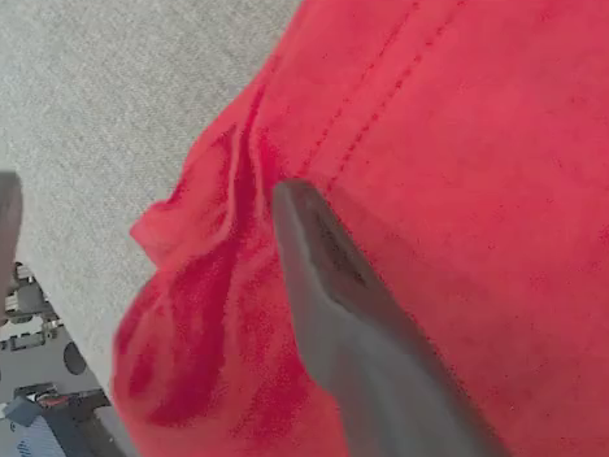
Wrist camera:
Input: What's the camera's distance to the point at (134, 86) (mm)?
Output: 200
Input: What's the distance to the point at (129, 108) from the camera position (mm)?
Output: 202
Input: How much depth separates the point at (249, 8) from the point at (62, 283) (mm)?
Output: 47
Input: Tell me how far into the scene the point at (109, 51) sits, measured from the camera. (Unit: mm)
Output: 205
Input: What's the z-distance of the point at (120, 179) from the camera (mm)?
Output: 206
